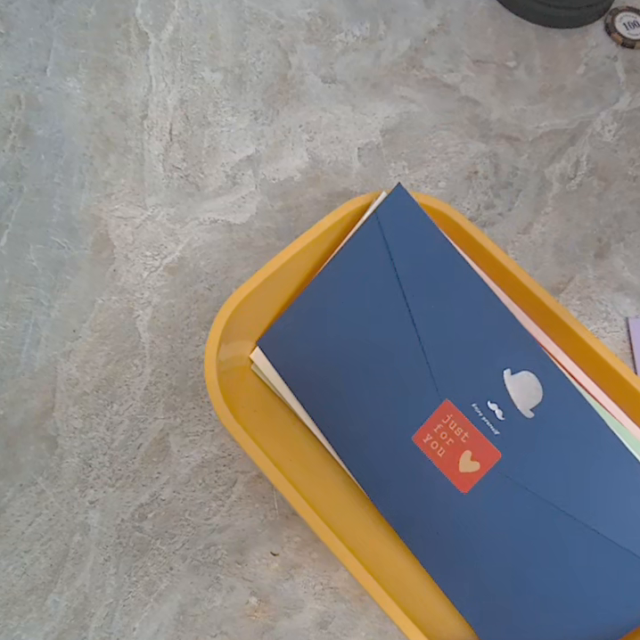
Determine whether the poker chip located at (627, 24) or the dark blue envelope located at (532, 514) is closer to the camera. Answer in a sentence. Checking the poker chip located at (627, 24) against the dark blue envelope located at (532, 514), the one with less depth is the dark blue envelope.
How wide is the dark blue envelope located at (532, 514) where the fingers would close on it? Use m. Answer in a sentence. The real width of the dark blue envelope located at (532, 514) is roughly 0.111 m.
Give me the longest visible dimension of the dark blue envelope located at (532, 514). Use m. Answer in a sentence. The estimate for the length of the dark blue envelope located at (532, 514) is 0.217 m.
